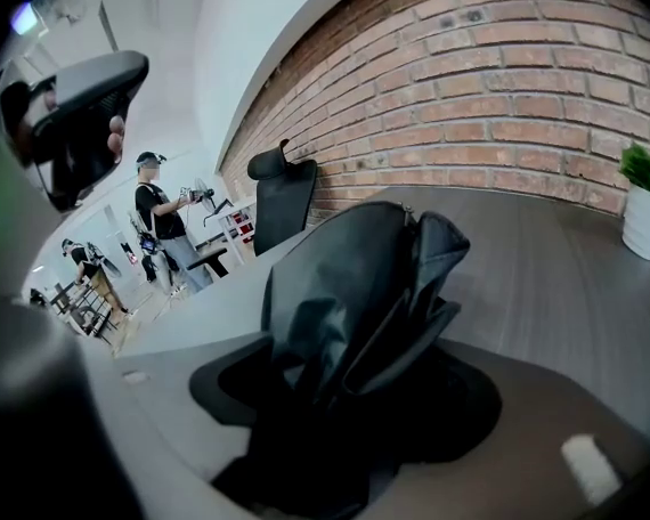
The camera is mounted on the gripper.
farther from lens, the spot at (326, 98) or the spot at (246, 119): The spot at (246, 119)
the spot at (269, 146) rearward offset from the spot at (469, 204): 0.743 metres
the spot at (269, 146) → the spot at (246, 119) length: 0.438 metres
